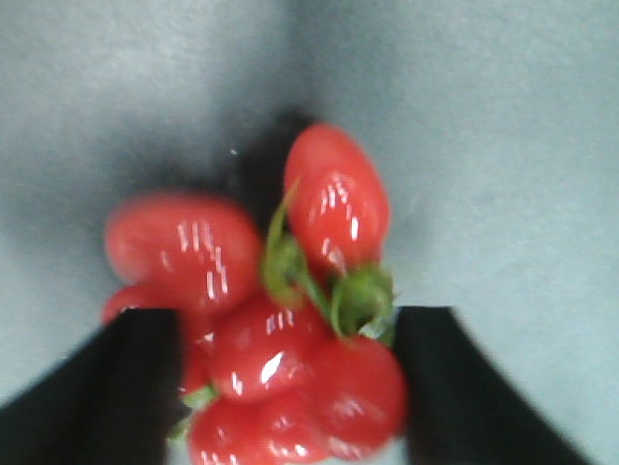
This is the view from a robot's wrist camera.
- camera depth of the spot at <25, 291>: 13.2 centimetres
- camera depth of the spot at <73, 308>: 13.7 centimetres
- camera depth of the spot at <163, 327>: 9.7 centimetres
- camera depth of the spot at <295, 150>: 10.9 centimetres
- camera depth of the spot at <459, 86>: 11.8 centimetres
- camera depth of the spot at <149, 19>: 10.3 centimetres
- the spot at <539, 155> depth: 13.0 centimetres
- direct distance the spot at <25, 291>–the spot at <163, 327>: 5.7 centimetres
